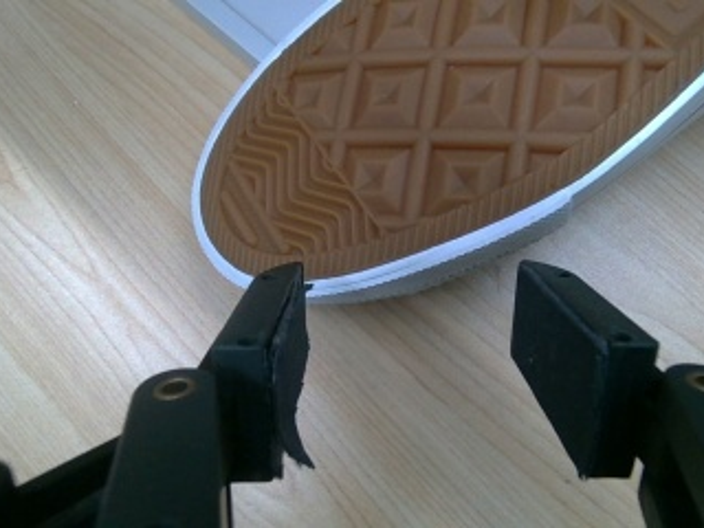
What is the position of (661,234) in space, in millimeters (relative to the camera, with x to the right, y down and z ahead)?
(114, -11, 170)

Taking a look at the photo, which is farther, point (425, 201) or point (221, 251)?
point (221, 251)

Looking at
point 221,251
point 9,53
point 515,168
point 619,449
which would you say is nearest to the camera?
point 619,449

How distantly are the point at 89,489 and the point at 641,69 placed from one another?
0.457 ft

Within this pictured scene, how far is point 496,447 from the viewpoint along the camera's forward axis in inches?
6.16

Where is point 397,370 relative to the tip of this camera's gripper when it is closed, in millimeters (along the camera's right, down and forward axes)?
(2, 28, 52)

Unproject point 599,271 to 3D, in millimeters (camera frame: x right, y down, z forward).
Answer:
(89, 3, 168)

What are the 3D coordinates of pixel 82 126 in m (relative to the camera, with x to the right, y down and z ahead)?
(-0.105, -0.054, 0.190)

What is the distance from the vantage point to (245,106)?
0.147 meters

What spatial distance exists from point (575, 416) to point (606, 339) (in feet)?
0.052

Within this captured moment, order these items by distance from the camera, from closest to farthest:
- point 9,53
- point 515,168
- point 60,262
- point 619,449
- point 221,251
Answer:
1. point 619,449
2. point 515,168
3. point 221,251
4. point 60,262
5. point 9,53

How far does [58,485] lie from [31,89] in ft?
0.614

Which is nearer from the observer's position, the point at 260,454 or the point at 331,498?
the point at 260,454

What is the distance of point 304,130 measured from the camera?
5.38 inches

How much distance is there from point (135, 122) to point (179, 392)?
0.506 feet

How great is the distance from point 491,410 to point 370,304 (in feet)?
0.179

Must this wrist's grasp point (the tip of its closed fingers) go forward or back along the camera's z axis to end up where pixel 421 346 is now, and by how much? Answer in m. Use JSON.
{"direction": "forward", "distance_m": 0.053}

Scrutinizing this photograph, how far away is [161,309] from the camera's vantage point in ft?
0.564

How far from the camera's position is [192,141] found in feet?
0.610

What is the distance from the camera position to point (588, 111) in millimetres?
113

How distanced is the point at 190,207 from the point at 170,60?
64 mm

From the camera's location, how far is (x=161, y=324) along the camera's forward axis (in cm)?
17.1

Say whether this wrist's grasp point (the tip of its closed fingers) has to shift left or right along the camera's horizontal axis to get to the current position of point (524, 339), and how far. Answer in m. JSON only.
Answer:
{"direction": "right", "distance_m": 0.022}

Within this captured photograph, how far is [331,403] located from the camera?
16.2 cm

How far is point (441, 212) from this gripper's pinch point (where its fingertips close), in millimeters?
24

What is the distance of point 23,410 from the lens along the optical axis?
16.6 centimetres

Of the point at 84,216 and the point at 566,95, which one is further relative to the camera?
the point at 84,216
